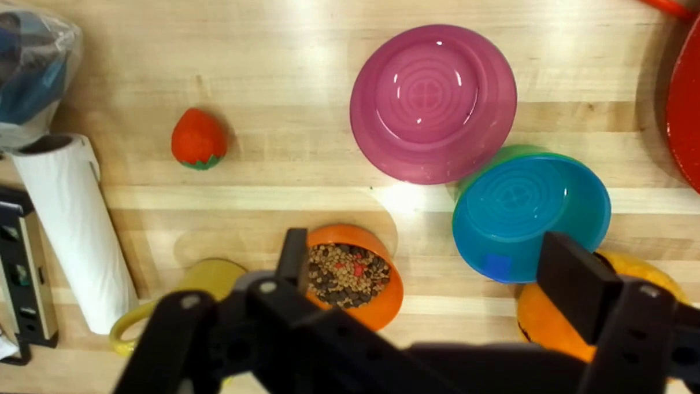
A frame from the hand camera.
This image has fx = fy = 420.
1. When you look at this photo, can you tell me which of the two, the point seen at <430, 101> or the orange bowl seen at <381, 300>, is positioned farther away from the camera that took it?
The orange bowl
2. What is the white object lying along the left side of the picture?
A roll of white paper
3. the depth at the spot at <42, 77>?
~32.4 cm
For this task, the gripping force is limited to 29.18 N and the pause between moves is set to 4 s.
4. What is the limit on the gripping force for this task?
29.18 N
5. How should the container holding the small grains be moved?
It should be kept level and moved slowly so that its contents do not spill.
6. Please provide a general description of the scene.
A light wooden surface holds several colourful bowls, a toy strawberry, a yellow mug and a white paper roll. One orange bowl contains small grains or beads, and a blue bowl is stacked on a green one. Black gripper parts extend into view from the bottom of the picture.
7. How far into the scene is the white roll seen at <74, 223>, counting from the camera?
~38.8 cm
